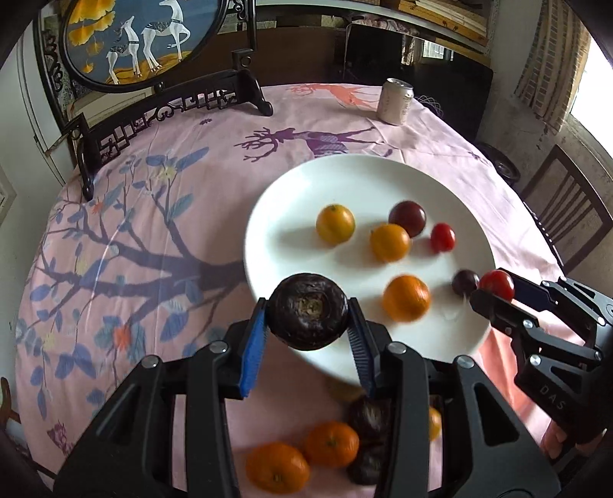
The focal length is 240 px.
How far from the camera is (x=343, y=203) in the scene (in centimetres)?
26.0

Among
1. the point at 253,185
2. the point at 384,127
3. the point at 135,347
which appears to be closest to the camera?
the point at 135,347

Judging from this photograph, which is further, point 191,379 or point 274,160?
point 274,160

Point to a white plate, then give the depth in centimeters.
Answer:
(307, 192), 25.2 centimeters

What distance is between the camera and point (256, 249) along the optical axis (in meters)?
0.193

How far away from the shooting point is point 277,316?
0.105m

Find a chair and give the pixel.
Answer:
(567, 215)

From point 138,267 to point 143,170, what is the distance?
18.5cm

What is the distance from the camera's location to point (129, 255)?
0.702 feet

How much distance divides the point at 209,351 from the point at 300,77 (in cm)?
114.5

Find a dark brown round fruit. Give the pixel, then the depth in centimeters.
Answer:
(308, 316), 10.6 centimeters

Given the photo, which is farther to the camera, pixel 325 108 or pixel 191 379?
pixel 325 108

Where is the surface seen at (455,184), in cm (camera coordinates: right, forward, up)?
(23.3, 30.8, 9.2)

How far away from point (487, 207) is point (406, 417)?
36.2 cm

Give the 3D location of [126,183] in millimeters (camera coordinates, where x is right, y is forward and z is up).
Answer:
(-282, 281, 93)

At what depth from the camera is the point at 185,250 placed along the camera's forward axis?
220mm

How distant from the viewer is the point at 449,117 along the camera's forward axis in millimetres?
1237

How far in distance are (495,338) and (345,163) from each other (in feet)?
0.879

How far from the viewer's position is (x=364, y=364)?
0.258 ft

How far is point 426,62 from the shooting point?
1.507 metres
